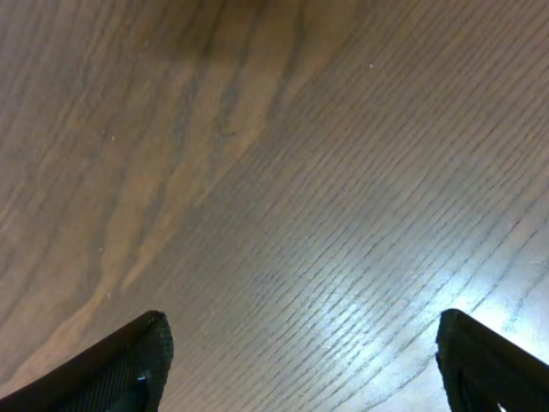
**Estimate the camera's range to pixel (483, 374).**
Maybe 0.070 metres.

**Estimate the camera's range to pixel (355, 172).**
Maybe 0.194 metres.

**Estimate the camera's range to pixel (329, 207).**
Maybe 0.201 metres.

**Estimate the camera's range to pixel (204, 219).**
Maybe 0.217 metres.

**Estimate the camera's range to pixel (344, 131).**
Maybe 0.190 metres.

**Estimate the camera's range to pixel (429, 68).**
Maybe 0.175 metres.

